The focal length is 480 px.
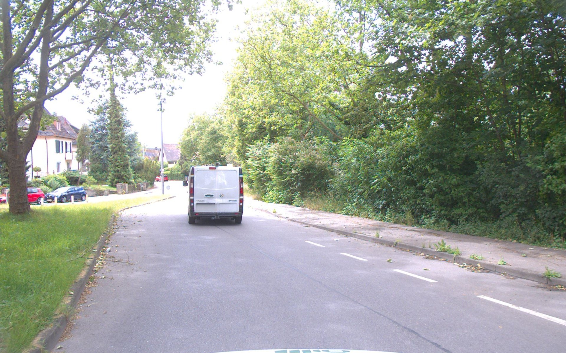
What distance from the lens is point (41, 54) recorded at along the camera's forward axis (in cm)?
1689

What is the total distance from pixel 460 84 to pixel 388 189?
4.27m

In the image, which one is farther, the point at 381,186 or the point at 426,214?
the point at 381,186

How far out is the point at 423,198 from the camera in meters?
14.2

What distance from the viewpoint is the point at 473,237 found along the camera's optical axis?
10.9 meters

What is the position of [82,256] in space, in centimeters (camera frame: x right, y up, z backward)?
(-340, -132, -790)

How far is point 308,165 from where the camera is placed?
2454 centimetres

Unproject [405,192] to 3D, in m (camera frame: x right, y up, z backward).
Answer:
(3.81, -0.60, -15.44)

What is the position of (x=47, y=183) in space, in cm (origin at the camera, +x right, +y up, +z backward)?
(-2567, -99, -5088)

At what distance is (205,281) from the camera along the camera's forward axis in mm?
7230

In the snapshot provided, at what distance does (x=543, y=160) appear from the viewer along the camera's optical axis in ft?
33.7

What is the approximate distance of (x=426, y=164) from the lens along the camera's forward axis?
13898mm

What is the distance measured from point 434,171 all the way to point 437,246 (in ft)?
12.9

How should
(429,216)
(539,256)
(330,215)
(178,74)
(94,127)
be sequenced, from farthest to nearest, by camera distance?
(94,127) > (178,74) > (330,215) > (429,216) > (539,256)

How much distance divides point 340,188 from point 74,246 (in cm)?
1288

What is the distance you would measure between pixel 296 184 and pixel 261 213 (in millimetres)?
4002

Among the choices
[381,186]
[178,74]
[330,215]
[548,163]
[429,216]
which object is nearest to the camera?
[548,163]

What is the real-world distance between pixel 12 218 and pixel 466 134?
14.4 meters

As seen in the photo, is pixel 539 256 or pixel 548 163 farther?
pixel 548 163

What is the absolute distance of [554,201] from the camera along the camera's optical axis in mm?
10498

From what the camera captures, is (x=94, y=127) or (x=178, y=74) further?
(x=94, y=127)

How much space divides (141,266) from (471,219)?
9.47m

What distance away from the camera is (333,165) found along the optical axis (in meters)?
24.2
